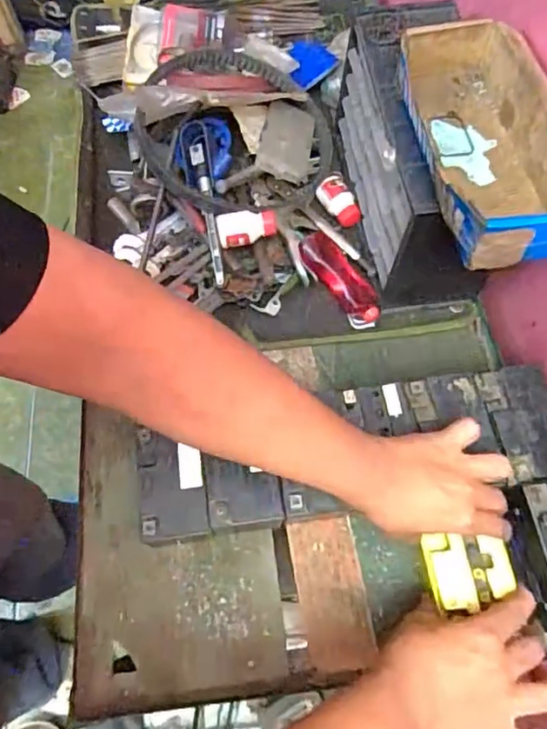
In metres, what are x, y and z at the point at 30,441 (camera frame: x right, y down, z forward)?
(-0.590, 0.181, 1.402)

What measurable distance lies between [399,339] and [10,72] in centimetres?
183.8

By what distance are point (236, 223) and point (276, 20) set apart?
1.508 ft

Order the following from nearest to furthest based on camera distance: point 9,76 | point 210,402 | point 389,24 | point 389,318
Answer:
point 210,402 < point 389,24 < point 389,318 < point 9,76

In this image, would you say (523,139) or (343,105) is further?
(343,105)

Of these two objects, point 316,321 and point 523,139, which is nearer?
point 523,139

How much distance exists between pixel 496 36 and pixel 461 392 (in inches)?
13.89

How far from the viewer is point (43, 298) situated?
29.6cm

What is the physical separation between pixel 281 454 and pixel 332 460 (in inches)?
1.85

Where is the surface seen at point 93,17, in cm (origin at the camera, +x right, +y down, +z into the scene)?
(-30.1, -58.0, 87.9)

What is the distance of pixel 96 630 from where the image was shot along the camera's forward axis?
60.9cm

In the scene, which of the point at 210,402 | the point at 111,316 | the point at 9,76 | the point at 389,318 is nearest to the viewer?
the point at 111,316

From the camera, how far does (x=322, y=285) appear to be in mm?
729

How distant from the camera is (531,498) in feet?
1.80

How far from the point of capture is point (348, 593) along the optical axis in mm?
630

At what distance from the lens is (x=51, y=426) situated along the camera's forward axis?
141.1 centimetres

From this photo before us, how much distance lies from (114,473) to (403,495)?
0.32 metres

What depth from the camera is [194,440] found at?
41.4cm

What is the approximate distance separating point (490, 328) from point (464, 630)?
37.2 centimetres

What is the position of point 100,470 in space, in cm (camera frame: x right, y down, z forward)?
(-19.1, 11.3, 64.5)

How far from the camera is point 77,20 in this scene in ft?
2.87

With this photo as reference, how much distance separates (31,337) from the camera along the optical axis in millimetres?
314

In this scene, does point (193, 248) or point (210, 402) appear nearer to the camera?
point (210, 402)
